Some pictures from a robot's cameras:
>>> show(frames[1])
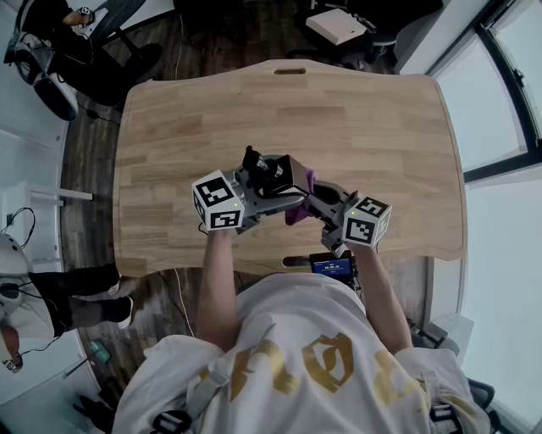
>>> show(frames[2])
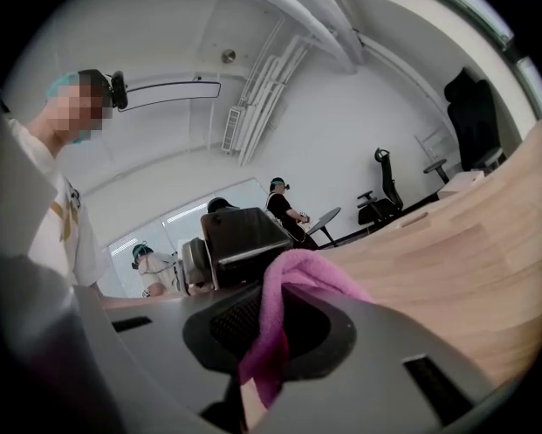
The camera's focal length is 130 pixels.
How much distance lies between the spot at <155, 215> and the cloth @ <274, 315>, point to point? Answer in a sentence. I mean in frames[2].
The Euclidean distance from the spot at <155, 215> to the cloth @ <274, 315> measures 8.8 feet.
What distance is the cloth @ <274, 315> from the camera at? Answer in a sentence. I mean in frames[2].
The distance from the camera to the cloth @ <274, 315> comes out to 0.3 feet.
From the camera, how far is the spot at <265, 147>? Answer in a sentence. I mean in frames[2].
Along the camera's viewing axis, the spot at <265, 147> is 9.1 feet out.
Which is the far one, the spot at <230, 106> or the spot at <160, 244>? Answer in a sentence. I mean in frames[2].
As for the spot at <230, 106> and the spot at <160, 244>, the farther away is the spot at <230, 106>.
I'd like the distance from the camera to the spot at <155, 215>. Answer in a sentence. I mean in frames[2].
The estimated depth of the spot at <155, 215> from the camera is 6.1 feet.
